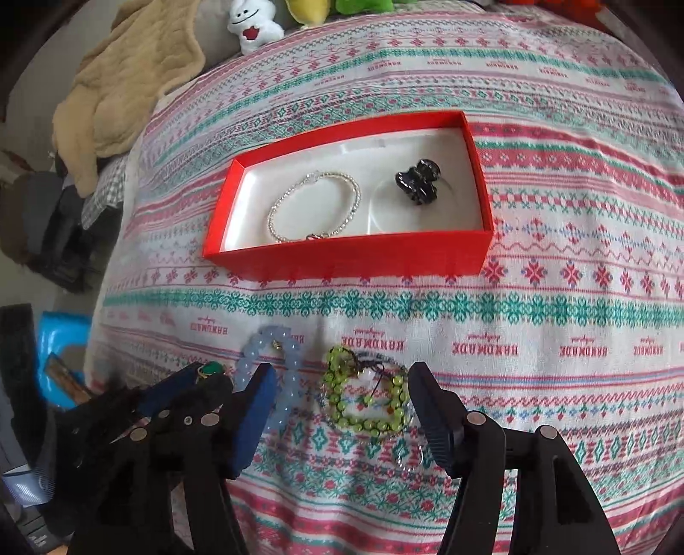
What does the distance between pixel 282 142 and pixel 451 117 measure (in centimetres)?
12.2

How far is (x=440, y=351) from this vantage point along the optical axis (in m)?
0.148

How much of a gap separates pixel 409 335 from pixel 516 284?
0.076 m

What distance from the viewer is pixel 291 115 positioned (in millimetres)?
232

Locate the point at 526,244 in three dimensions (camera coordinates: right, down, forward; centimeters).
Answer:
(12.1, -3.7, 14.0)

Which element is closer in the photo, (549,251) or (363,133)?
(549,251)

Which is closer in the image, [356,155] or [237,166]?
[356,155]

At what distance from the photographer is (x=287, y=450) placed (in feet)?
0.529

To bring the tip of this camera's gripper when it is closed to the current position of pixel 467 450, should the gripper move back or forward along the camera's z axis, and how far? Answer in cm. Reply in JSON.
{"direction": "back", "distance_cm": 6.7}

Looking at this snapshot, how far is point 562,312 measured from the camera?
121mm

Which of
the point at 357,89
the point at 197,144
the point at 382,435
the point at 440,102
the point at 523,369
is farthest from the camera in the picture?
the point at 197,144

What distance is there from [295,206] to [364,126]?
0.244 ft

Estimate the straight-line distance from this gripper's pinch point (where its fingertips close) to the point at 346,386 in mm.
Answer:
37

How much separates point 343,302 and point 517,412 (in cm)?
13.3

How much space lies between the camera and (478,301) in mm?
146

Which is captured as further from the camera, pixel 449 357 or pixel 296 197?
pixel 296 197

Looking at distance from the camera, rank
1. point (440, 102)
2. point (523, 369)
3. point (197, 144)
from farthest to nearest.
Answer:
1. point (197, 144)
2. point (440, 102)
3. point (523, 369)

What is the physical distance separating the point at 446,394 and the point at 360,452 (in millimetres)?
92

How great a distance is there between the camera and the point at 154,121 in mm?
383

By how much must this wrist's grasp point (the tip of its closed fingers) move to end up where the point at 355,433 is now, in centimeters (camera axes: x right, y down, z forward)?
(0.6, 4.8, 2.2)

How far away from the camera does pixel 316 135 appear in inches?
6.34

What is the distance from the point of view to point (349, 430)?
0.500 ft

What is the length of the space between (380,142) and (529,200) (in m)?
0.114

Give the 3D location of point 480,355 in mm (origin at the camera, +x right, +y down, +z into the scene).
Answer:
(80, 33, 136)

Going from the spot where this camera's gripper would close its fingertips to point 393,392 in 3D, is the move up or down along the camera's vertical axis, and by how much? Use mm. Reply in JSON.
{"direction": "down", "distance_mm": 20}

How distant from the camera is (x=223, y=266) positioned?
180 mm

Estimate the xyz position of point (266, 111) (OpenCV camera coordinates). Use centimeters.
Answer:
(-9.2, -22.6, 24.7)
